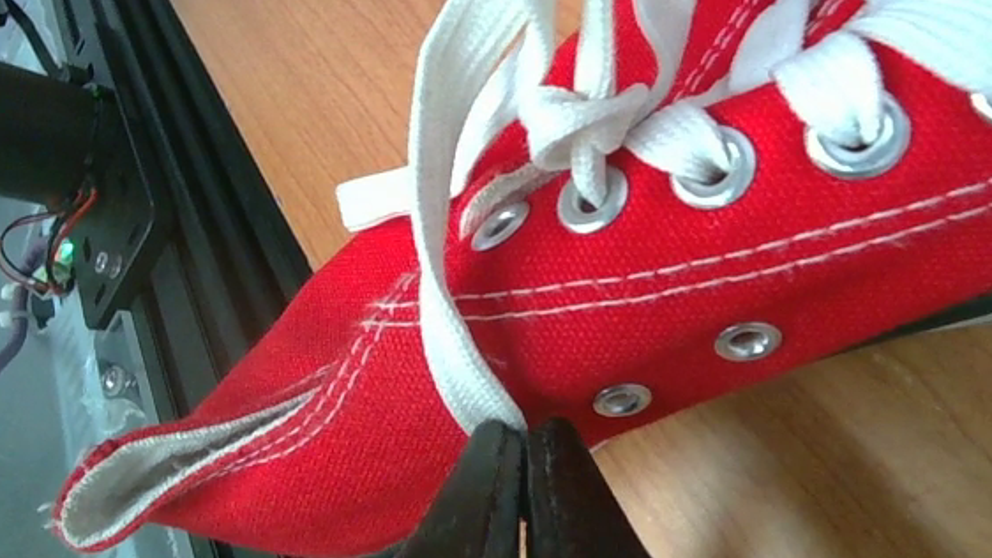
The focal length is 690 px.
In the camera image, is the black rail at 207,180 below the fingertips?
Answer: no
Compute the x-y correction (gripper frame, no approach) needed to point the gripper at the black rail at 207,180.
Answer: left: 13.2 centimeters, down: 4.1 centimeters
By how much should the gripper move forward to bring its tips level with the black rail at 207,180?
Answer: 18.9 centimeters
